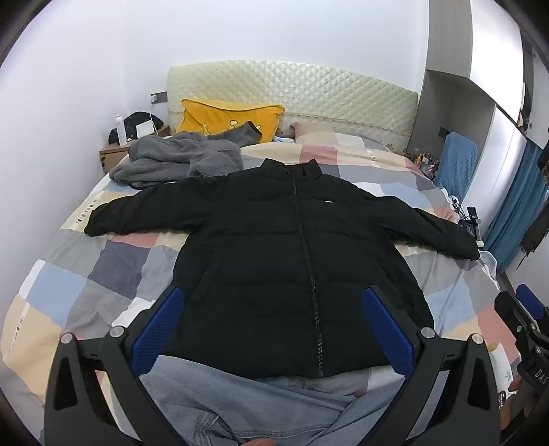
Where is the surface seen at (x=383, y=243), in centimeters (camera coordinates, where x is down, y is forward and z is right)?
(4.7, 51.0, 30.0)

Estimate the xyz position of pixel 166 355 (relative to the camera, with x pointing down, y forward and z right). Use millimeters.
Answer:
(207, 262, -169)

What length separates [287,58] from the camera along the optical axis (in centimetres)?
103.2

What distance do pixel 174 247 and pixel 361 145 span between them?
1.070 metres

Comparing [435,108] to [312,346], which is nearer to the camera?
[312,346]

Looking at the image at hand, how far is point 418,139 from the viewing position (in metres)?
1.221

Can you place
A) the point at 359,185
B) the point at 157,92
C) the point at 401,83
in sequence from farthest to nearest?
1. the point at 157,92
2. the point at 401,83
3. the point at 359,185

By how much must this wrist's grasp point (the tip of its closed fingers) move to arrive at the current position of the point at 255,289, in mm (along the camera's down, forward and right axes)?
(76, 231, -29)

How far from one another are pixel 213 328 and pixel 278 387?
0.469 feet

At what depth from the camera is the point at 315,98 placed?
1136 mm

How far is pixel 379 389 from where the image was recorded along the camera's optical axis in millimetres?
272

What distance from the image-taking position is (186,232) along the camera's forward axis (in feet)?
1.779

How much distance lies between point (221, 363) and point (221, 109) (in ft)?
4.091

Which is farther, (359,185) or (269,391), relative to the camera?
(359,185)

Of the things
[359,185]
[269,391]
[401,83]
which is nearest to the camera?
[269,391]

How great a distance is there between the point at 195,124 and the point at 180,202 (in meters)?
0.797

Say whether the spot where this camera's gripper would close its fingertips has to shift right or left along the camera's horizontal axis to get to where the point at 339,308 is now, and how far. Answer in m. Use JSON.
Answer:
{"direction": "right", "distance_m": 0.117}

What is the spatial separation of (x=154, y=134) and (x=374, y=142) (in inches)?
57.26

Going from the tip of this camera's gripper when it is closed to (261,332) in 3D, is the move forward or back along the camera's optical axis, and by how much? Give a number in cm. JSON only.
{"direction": "forward", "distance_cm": 16.7}

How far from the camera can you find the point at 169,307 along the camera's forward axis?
3.47 inches

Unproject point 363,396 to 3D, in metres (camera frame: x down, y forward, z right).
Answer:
(0.314, 0.268, 0.170)

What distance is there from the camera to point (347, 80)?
1.039 metres

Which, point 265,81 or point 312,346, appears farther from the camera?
point 265,81

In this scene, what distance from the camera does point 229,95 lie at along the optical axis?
3.736ft

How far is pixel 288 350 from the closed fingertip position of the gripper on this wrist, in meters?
0.212

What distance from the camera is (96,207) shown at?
0.599 metres

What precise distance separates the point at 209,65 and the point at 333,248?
1318 millimetres
